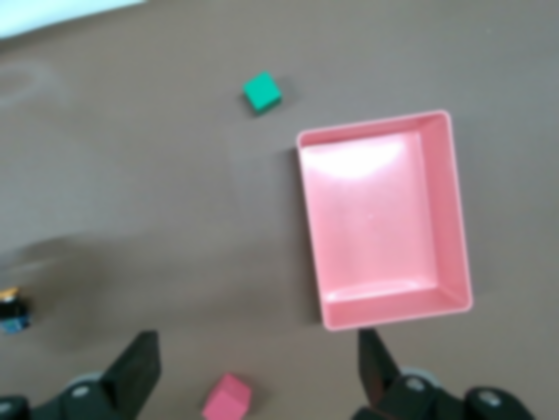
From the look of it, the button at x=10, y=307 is 62 cm from the camera.
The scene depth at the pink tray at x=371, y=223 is 63 cm.
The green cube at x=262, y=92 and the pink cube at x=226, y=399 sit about 54 cm from each other.
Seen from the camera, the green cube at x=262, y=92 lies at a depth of 57 cm.
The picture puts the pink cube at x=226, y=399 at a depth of 59 cm.
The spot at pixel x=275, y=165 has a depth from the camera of 63 cm.
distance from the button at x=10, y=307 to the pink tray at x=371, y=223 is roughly 69 cm
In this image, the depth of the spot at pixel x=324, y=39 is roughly 61 cm.
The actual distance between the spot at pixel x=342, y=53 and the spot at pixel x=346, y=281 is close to 42 cm.
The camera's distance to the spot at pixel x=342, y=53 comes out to 61 cm.
